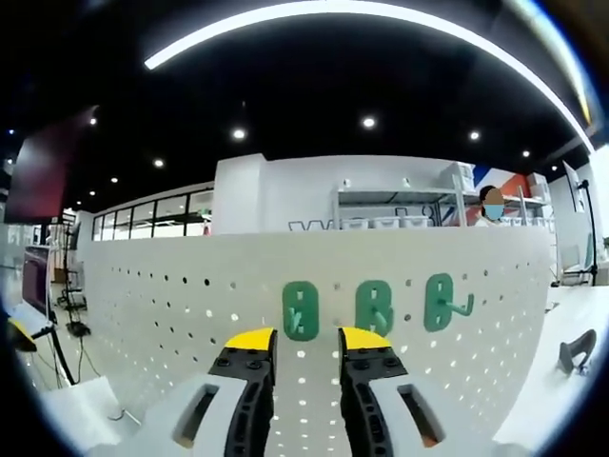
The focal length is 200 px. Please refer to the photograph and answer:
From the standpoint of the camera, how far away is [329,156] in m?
2.74

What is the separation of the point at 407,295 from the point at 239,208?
258.2cm

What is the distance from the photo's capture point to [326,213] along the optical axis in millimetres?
2614

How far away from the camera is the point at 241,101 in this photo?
207.9cm

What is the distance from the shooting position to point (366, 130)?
2537mm

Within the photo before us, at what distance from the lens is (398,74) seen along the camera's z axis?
58.67 inches

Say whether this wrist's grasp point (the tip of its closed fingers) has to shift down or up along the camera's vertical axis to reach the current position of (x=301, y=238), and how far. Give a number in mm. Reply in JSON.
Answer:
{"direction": "up", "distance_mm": 53}

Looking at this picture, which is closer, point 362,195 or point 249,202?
point 362,195

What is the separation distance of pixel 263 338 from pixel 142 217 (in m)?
5.37

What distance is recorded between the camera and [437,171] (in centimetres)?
252.7

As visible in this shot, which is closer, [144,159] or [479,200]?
[479,200]

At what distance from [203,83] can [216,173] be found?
135.0 centimetres

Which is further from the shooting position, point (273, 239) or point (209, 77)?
point (209, 77)

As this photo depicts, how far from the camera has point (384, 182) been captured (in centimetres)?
259.8

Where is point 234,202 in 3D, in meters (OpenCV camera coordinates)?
(-0.965, -0.440, 2.513)

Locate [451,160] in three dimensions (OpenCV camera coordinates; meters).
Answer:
(2.468, -1.292, 2.632)

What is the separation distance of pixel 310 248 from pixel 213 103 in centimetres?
286.6

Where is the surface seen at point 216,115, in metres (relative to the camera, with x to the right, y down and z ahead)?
(-1.293, -1.702, 2.272)

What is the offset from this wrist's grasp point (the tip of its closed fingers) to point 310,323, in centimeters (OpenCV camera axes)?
(-0.9, 0.6, 0.4)

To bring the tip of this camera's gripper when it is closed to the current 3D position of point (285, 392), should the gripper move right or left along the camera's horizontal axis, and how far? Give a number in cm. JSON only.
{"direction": "left", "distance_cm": 2.9}

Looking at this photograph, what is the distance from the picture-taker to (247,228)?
7.993 ft

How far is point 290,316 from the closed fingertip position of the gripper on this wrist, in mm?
24

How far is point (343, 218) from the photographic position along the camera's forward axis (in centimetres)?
258.7

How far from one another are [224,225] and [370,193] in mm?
1854

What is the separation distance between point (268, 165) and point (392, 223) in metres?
1.93

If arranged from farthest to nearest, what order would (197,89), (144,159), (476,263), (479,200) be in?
1. (144,159)
2. (479,200)
3. (197,89)
4. (476,263)

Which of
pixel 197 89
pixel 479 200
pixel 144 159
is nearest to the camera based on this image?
pixel 197 89
